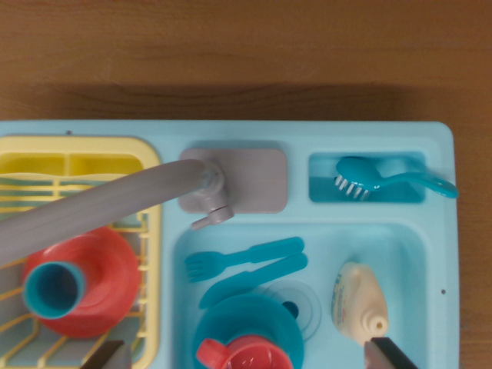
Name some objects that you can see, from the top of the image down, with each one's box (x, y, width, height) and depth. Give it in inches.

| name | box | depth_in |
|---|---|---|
| light blue toy sink | [0, 121, 459, 248] | 15.3 |
| yellow dish rack | [0, 136, 161, 233] | 15.0 |
| blue brush | [335, 158, 124, 43] | 14.9 |
| red plate | [23, 227, 117, 110] | 16.0 |
| blue toy knife | [199, 254, 109, 55] | 16.8 |
| blue cup | [23, 261, 63, 58] | 14.7 |
| white plastic bottle | [331, 262, 58, 84] | 13.7 |
| blue bowl | [191, 294, 113, 75] | 16.4 |
| red cup | [196, 335, 97, 34] | 15.3 |

